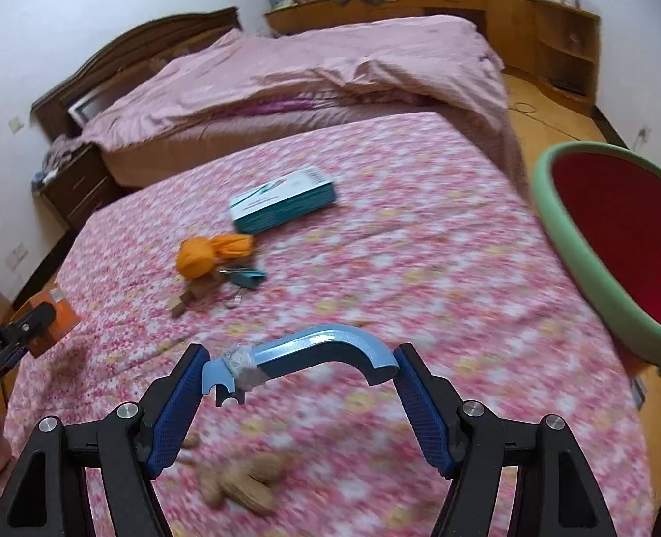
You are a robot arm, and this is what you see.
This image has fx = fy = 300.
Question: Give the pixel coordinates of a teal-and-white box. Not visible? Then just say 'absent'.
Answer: [283, 200]

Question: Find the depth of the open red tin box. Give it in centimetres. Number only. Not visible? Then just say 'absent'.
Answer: absent

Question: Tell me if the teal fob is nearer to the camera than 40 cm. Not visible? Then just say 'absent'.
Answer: Yes.

